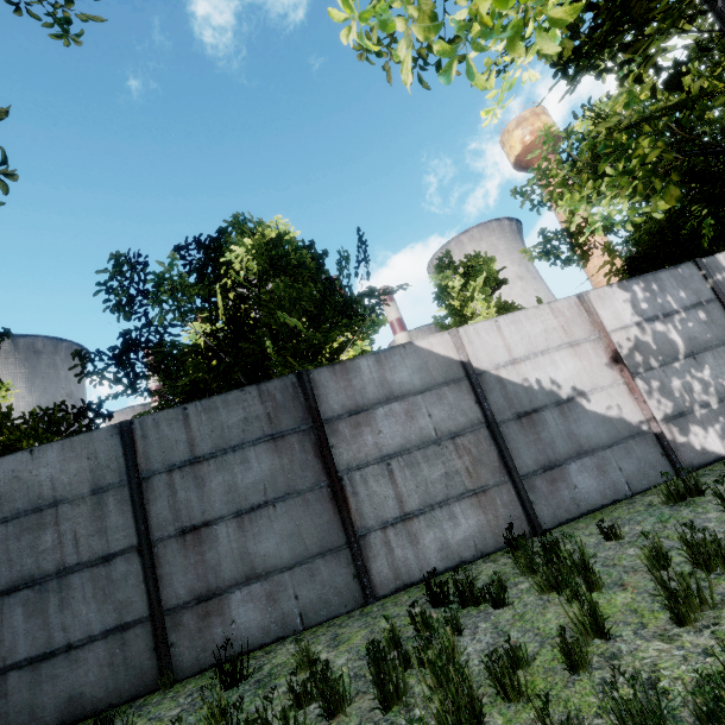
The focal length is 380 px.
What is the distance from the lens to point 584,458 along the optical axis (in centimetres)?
675

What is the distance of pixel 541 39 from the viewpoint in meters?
2.10

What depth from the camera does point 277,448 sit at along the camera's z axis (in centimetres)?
614

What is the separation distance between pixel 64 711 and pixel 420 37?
8184 mm

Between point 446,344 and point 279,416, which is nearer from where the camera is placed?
point 279,416

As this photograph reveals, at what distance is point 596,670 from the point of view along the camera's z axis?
2743 millimetres

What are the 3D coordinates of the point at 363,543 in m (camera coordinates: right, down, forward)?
(0.00, 2.82, 5.96)

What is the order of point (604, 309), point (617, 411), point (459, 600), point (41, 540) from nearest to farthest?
1. point (459, 600)
2. point (41, 540)
3. point (617, 411)
4. point (604, 309)

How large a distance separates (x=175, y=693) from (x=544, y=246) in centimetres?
1515

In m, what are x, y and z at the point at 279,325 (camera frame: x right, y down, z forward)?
(-2.26, -1.01, 10.29)

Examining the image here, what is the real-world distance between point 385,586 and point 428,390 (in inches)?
125

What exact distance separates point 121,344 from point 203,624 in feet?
23.6

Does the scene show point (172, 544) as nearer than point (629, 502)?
Yes

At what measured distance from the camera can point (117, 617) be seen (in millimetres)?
5294

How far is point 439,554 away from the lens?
237 inches

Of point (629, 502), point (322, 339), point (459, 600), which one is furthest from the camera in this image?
point (322, 339)

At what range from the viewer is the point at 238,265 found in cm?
1186

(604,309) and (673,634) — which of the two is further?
(604,309)

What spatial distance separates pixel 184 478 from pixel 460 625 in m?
4.30

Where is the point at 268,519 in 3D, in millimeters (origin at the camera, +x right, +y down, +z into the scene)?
(-1460, 2421, 5849)

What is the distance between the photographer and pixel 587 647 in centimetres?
312

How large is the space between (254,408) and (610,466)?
6210 mm

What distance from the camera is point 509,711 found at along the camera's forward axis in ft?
8.92
